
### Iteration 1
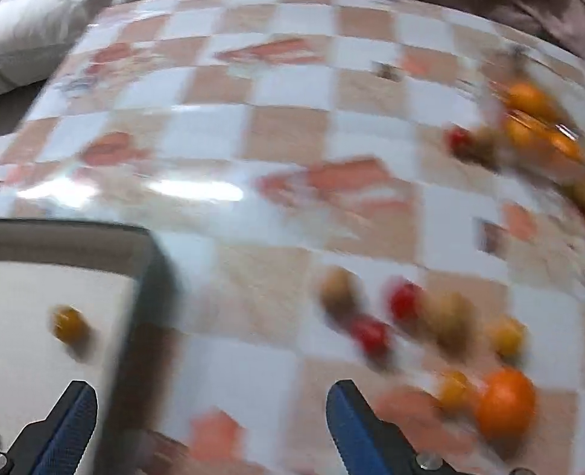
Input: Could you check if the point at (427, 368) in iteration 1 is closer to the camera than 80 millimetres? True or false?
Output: false

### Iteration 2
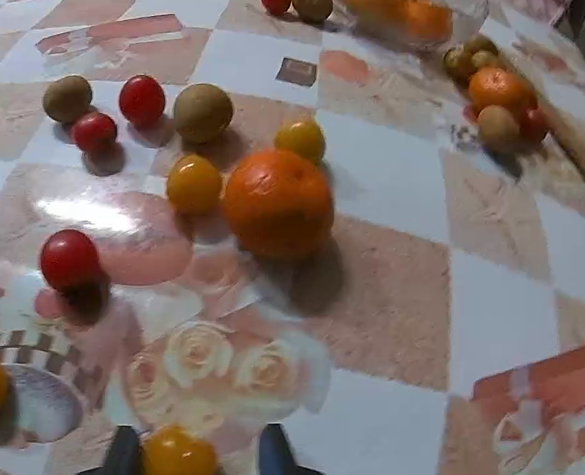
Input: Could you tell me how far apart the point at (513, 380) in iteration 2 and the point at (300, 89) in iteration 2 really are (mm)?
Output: 169
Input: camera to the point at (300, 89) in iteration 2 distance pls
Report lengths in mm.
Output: 209
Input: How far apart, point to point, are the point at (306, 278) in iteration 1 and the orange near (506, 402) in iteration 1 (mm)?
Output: 133
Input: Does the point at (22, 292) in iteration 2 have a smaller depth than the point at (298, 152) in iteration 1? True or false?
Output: true
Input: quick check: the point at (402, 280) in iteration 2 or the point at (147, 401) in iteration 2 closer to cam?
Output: point at (147, 401) in iteration 2
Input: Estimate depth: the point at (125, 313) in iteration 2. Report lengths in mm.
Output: 130
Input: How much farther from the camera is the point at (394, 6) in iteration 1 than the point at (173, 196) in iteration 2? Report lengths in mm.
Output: 223
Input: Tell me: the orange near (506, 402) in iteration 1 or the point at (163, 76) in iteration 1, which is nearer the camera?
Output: orange near (506, 402) in iteration 1
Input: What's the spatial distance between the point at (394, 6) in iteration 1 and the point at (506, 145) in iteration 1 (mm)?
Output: 232
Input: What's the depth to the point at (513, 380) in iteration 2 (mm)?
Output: 145
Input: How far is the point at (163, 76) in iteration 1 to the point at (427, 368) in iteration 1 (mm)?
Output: 332
